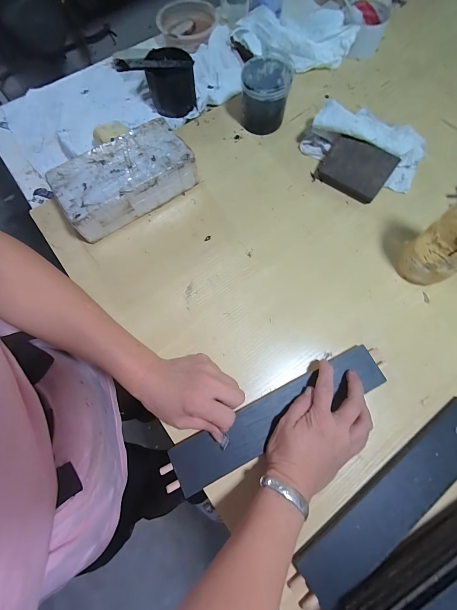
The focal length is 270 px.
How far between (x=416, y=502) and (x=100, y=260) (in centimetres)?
52.2

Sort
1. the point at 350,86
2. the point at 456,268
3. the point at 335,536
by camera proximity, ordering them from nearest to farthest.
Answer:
the point at 335,536
the point at 456,268
the point at 350,86

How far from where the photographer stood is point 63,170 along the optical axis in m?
0.39

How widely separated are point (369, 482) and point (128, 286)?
408 mm

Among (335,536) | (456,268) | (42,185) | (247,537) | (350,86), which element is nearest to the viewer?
(247,537)

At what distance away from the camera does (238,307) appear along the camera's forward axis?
404 millimetres

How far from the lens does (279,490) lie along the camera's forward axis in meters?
0.28

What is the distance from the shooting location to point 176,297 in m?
0.41

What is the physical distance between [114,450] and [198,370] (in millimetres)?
190

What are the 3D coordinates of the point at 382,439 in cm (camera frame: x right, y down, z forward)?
(19.6, 17.1, 35.0)

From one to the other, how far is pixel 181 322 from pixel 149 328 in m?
0.05

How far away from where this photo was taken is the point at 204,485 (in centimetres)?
32.1

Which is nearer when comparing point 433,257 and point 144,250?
point 433,257

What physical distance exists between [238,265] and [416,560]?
0.40 meters

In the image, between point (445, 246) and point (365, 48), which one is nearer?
point (445, 246)

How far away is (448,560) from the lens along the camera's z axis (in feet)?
0.88

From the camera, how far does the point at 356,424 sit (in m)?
0.31

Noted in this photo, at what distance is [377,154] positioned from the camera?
16.84 inches

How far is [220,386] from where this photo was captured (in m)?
0.31

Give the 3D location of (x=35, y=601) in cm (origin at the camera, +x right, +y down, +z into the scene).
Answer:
(-13.5, 20.7, 19.2)

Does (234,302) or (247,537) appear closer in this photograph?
(247,537)

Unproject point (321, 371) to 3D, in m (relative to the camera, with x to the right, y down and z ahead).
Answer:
(0.117, 0.083, 0.345)

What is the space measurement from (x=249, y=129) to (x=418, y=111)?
0.33 meters
